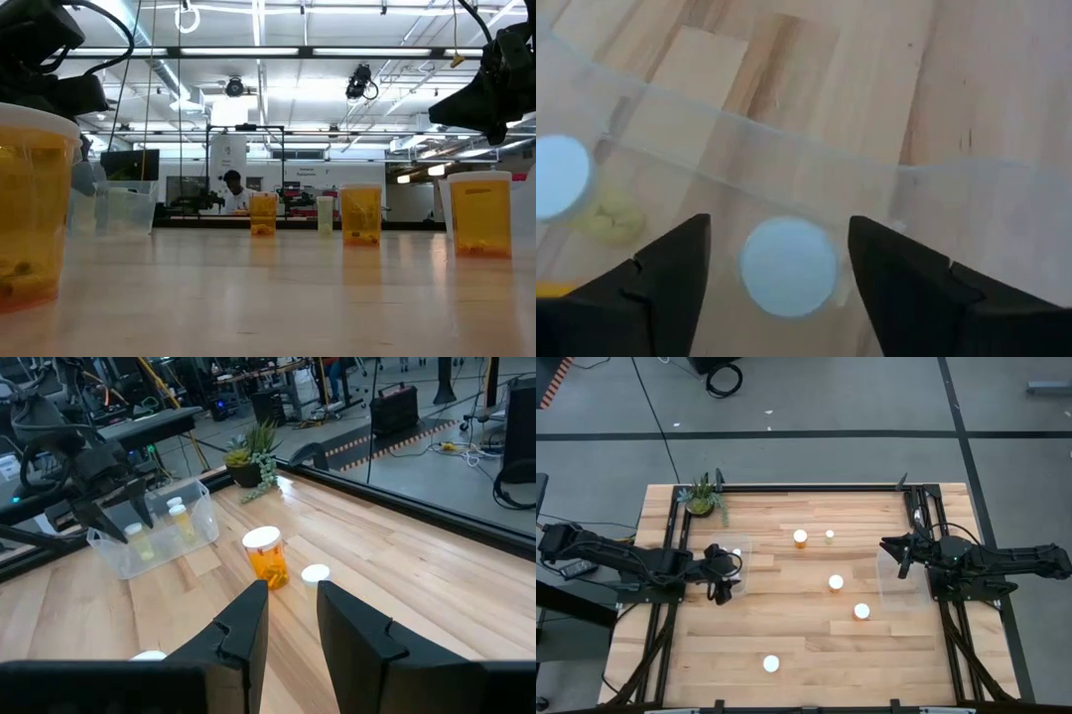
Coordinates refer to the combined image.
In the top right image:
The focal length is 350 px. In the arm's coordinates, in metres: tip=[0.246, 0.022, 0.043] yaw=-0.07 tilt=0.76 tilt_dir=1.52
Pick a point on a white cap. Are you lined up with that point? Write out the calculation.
White cap: at (786, 268)
Spot straight below the gripper: (786, 235)
Offset right in the image ≈ -0.001 m
Offset up in the image ≈ -0.012 m
Image right, in the arm's axes = (cos(yaw), sin(yaw)) = (cos(-0.07), sin(-0.07)) = (0.998, -0.070)
Image up, in the arm's axes = (-sin(yaw), cos(yaw)) = (0.070, 0.998)
Move = offset right * image right + offset up * image up = -0.001 * (0.998, -0.070) + (-0.012) * (0.070, 0.998) = (-0.002, -0.012) m
Goal = tip + move = (0.246, 0.022) + (-0.002, -0.012) = (0.244, 0.010) m
Distance to move = sqrt((-0.002)^2 + (-0.012)^2) = 0.012 m
Lined up (within 0.02 m)? 0.012 < 0.02, so yes
